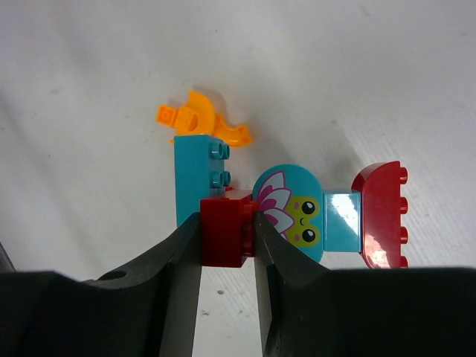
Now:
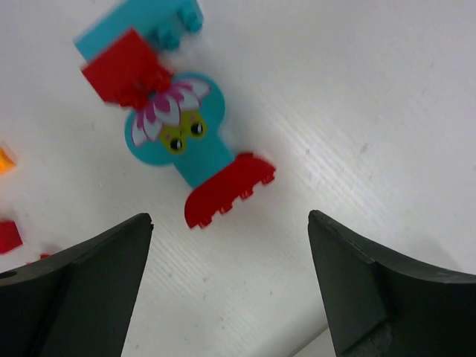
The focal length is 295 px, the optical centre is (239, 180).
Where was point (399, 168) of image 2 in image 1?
out of view
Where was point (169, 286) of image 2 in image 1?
hidden
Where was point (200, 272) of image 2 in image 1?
hidden
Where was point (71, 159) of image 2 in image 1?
[304, 146]
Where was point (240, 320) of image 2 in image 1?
hidden
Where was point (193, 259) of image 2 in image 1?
hidden
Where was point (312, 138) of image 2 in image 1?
out of view
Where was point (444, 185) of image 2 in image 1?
out of view
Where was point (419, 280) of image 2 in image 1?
on the gripper
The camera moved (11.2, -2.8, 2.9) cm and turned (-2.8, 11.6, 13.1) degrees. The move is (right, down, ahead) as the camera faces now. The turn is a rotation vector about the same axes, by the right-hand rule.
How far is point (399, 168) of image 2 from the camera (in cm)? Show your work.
Same point in image 1: out of view, so can't triangulate
Depth by eye ≈ 19.8 cm
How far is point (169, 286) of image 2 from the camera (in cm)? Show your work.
Same point in image 1: hidden, so can't triangulate
Depth by eye ≈ 21.9 cm
